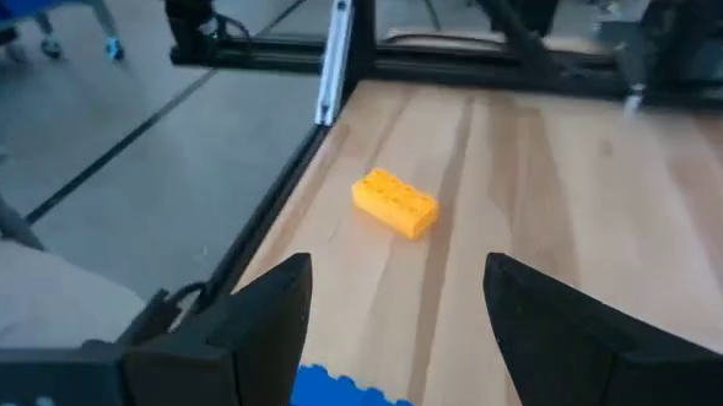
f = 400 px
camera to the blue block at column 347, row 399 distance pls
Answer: approximately 0.19 m
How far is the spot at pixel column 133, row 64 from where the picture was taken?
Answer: approximately 2.71 m
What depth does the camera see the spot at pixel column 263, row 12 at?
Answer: approximately 3.25 m
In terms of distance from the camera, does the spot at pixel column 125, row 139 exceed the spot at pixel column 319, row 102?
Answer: yes
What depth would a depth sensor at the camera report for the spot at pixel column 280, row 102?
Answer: approximately 2.21 m
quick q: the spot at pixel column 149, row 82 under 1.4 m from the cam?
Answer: no
